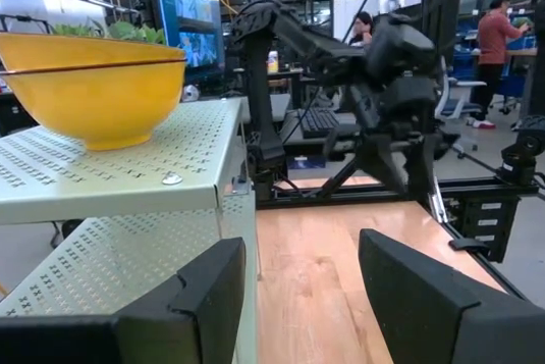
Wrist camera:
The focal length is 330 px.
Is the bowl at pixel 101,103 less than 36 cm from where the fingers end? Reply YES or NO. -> YES
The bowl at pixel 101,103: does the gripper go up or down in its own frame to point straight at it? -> up
